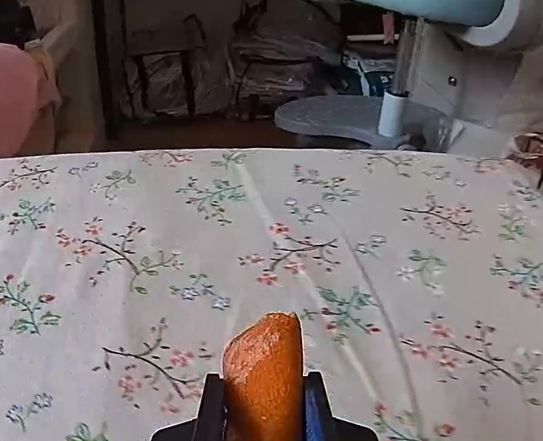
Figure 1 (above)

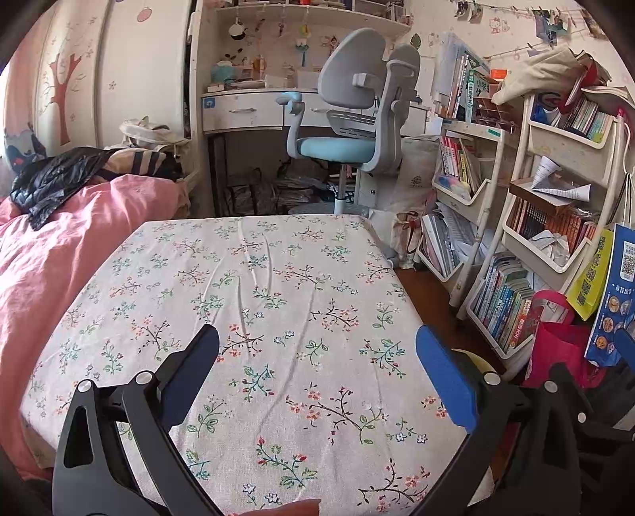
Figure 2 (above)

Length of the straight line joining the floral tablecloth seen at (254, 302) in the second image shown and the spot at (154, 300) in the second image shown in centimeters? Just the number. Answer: 14.2
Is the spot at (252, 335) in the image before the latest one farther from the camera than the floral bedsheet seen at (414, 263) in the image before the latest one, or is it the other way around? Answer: floral bedsheet seen at (414, 263) in the image before the latest one
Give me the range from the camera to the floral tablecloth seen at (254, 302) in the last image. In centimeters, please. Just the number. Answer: 28.8
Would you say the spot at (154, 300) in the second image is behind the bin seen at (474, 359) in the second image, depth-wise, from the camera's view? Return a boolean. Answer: true
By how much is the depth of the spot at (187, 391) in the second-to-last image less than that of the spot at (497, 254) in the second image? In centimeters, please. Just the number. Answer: 44.1
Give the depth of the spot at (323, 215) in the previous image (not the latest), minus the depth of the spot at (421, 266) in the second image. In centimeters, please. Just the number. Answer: -76.2
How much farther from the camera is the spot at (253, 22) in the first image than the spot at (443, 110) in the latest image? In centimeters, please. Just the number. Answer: 68.7
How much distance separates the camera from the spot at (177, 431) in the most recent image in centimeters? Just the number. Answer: 13.9
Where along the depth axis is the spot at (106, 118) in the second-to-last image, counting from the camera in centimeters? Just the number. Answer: 125.0
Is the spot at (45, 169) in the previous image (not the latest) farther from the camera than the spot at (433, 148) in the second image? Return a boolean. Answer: false
